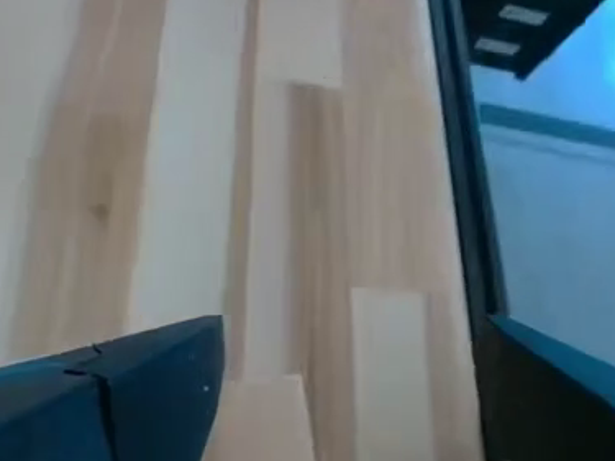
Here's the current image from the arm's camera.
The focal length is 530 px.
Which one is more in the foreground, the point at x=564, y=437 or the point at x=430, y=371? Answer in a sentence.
The point at x=564, y=437 is in front.
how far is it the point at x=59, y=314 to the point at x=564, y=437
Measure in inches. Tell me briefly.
Best guess: 6.6 inches.
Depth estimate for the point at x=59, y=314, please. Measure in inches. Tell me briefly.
7.3 inches or so.
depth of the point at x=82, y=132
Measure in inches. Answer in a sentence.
It's 8.5 inches away.
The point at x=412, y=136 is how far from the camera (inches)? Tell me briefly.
Depth: 10.4 inches.
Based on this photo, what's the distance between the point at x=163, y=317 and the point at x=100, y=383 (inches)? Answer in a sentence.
My estimate is 5.3 inches.
